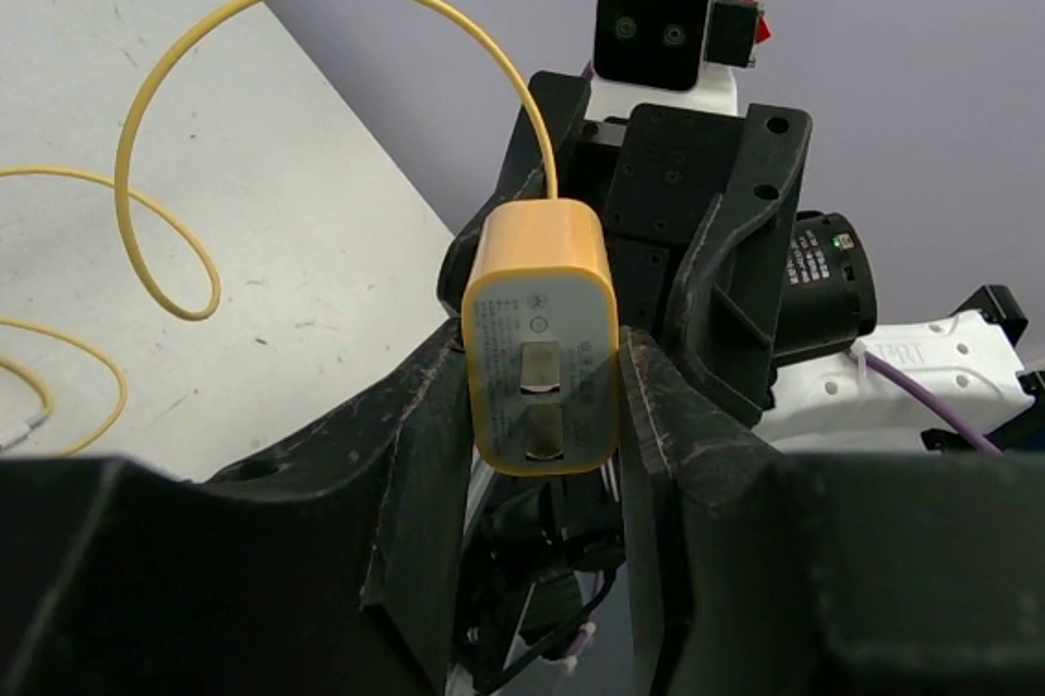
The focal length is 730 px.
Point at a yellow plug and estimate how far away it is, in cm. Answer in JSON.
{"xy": [538, 303], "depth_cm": 12.8}
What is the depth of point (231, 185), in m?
0.54
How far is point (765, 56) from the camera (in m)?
0.65
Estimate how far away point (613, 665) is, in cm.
60.9
